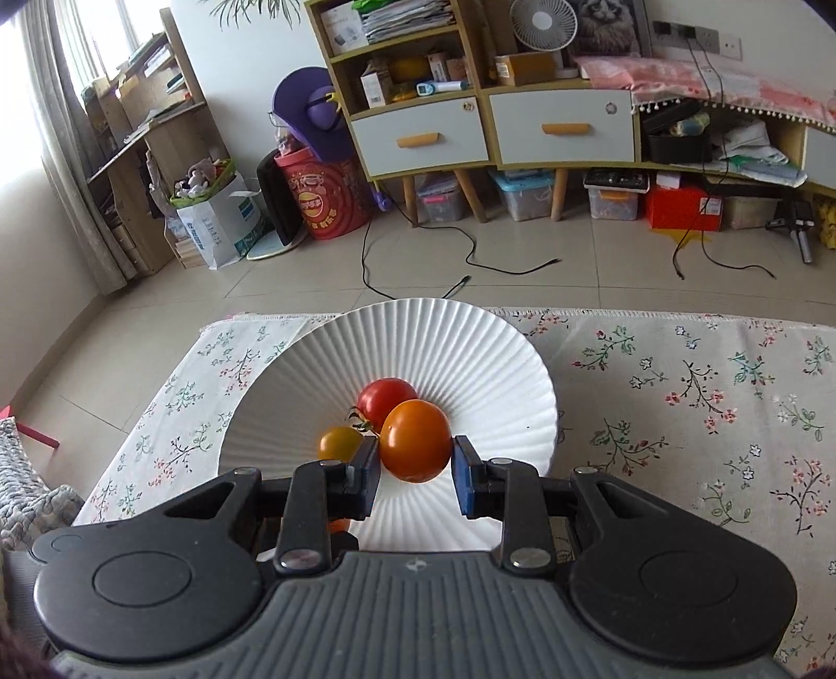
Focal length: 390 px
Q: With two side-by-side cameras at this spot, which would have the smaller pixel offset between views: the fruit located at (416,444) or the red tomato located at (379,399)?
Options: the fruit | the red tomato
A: the red tomato
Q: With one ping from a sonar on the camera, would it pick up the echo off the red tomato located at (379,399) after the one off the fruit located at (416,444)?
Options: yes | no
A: yes
